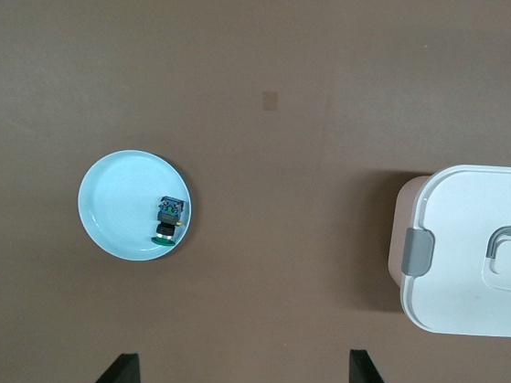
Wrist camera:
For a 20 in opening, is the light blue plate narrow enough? yes
